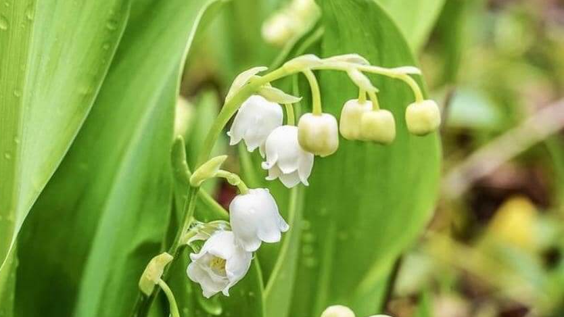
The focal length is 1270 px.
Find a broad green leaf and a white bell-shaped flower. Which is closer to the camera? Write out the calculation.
Broad green leaf: pixel (358, 178), depth ≈ 20.2 cm
White bell-shaped flower: pixel (219, 263), depth ≈ 14.9 cm
Depths: 14.9 < 20.2
Closer to the camera: white bell-shaped flower
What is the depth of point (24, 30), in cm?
16.0
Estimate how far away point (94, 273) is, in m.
0.181
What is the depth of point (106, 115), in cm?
18.7
